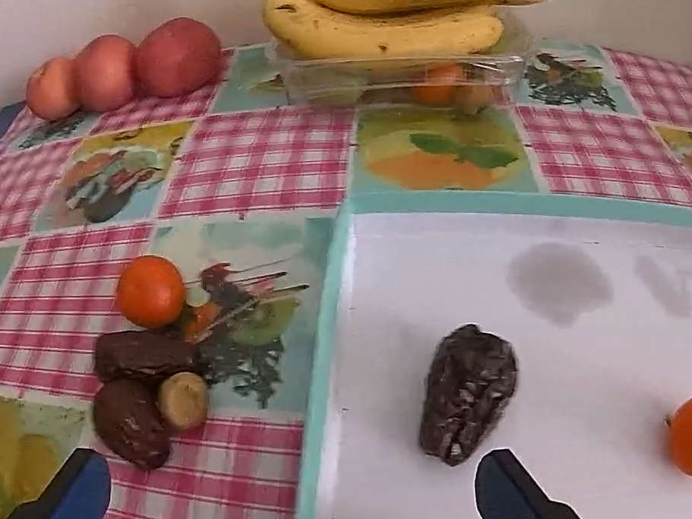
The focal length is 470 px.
How wide is the small tan fruit @ (184, 393) from the gripper's point of view? I need it in cm. Format: JSON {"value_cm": 2.4}
depth from camera for the white teal-rimmed tray
I need it in cm. Format: JSON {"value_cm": 19.6}
